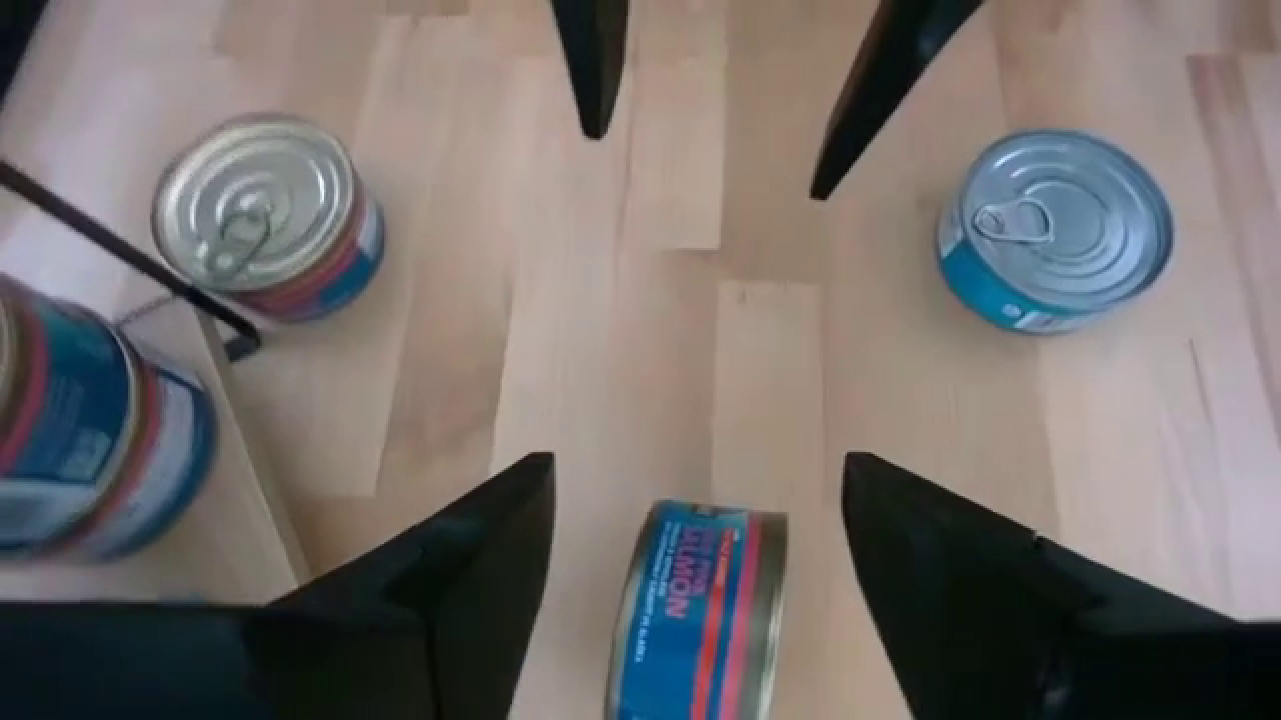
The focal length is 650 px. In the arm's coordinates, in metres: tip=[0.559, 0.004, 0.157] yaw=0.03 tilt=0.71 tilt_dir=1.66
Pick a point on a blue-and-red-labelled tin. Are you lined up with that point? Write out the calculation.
Blue-and-red-labelled tin: pixel (695, 639)
Spot straight below the gripper: (697, 537)
Error right in the image ~ -0.002 m
Error up in the image ~ -0.029 m
Image right, in the arm's axes = (cos(yaw), sin(yaw)) = (cos(0.03), sin(0.03)) = (1.000, 0.030)
Image up, in the arm's axes = (-sin(yaw), cos(yaw)) = (-0.030, 1.000)
Move = error right * image right + error up * image up = -0.002 * (1.000, 0.030) + (-0.029) * (-0.030, 1.000) = (-0.001, -0.029) m
New position = tip + move = (0.559, 0.004) + (-0.001, -0.029) = (0.558, -0.025) m
Distance to move = sqrt((-0.001)**2 + (-0.029)**2) = 0.029 m
Lined up (within 0.02 m)? 0.029 >= 0.02, so no
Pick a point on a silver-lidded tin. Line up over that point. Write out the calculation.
Silver-lidded tin: pixel (1055, 227)
Spot straight below the gripper: (697, 537)
Error right in the image ~ 0.154 m
Error up in the image ~ 0.127 m
Image right, in the arm's axes = (cos(yaw), sin(yaw)) = (cos(0.03), sin(0.03)) = (1.000, 0.030)
Image up, in the arm's axes = (-sin(yaw), cos(yaw)) = (-0.030, 1.000)
Move = error right * image right + error up * image up = 0.154 * (1.000, 0.030) + 0.127 * (-0.030, 1.000) = (0.150, 0.132) m
New position = tip + move = (0.559, 0.004) + (0.150, 0.132) = (0.709, 0.136) m
Distance to move = sqrt(0.150**2 + 0.132**2) = 0.200 m
Already lined up (within 0.02 m)? 0.200 >= 0.02, so no
